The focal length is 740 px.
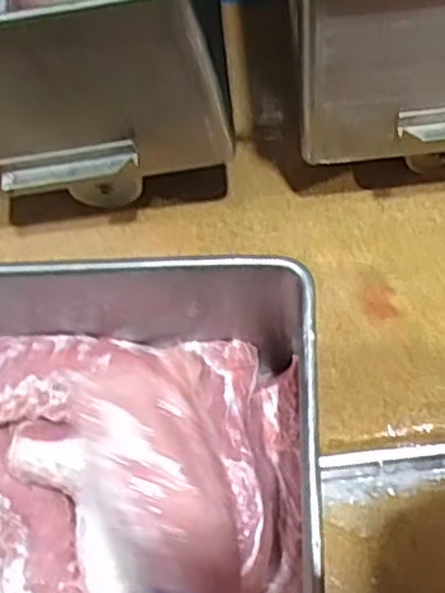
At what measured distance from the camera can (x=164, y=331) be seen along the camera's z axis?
1.07 metres

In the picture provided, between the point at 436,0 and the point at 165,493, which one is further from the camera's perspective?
the point at 436,0

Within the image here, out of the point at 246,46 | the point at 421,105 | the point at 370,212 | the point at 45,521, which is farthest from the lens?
the point at 246,46

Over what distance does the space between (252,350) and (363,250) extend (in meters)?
0.60

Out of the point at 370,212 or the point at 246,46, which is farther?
the point at 246,46

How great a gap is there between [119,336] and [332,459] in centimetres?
54.7

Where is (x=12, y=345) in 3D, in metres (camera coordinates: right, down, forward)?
(-0.283, 0.065, 1.032)

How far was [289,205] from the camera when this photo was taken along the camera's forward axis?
5.360ft

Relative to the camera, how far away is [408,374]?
1.44 metres

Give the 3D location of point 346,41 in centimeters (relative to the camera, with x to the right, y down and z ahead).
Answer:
(19.8, -40.6, 115.7)

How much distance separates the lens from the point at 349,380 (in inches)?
57.17

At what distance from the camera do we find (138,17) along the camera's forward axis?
1.10 metres

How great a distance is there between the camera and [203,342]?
1.06m

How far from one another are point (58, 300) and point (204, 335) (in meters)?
0.21

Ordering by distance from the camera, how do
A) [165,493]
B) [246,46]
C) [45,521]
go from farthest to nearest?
[246,46] → [45,521] → [165,493]

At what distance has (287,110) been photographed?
6.639 ft

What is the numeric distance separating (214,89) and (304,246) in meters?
0.44

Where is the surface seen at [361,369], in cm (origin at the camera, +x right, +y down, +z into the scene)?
(27.6, 14.4, 145.8)

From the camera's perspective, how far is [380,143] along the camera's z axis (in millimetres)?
1371

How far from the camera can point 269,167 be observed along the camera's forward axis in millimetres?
1670

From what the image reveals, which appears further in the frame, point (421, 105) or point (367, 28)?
point (421, 105)

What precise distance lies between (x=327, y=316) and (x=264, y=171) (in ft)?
1.18

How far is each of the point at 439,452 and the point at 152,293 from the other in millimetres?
673
